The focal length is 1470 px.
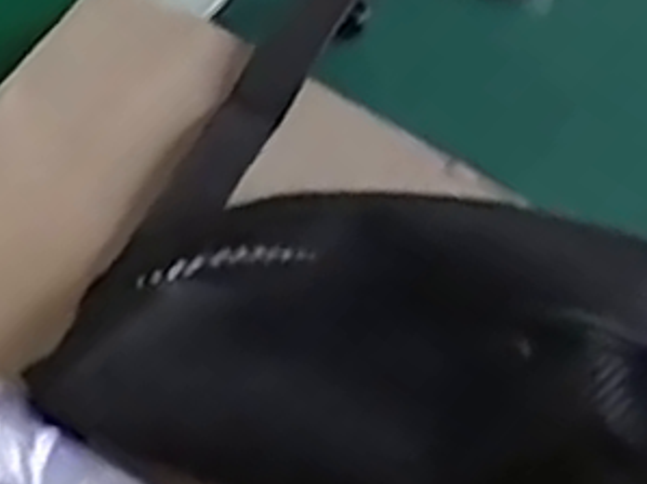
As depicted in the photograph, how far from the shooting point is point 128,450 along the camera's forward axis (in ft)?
1.676

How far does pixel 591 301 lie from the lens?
503 millimetres

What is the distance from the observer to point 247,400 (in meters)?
0.501

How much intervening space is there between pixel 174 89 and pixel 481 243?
15.5cm

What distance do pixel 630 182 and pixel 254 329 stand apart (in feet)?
2.987

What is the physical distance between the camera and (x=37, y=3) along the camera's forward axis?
28.77 inches

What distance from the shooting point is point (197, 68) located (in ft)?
1.994

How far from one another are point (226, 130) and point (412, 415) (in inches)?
6.49

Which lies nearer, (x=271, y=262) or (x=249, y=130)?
(x=271, y=262)

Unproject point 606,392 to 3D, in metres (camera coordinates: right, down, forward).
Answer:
(0.092, 0.049, 0.489)

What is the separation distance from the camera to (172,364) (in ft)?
1.646

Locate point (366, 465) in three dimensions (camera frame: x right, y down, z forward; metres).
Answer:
(0.014, 0.075, 0.498)

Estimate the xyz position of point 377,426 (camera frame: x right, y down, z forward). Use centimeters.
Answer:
(1.8, 6.2, 50.0)

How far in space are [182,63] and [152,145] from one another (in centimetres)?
3.8

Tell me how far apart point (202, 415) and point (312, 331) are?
0.155 feet

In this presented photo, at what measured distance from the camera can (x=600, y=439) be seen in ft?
1.577

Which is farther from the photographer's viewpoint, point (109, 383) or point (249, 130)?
point (249, 130)

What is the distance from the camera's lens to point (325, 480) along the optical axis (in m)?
0.502

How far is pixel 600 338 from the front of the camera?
49.7cm

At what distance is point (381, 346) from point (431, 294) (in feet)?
0.081
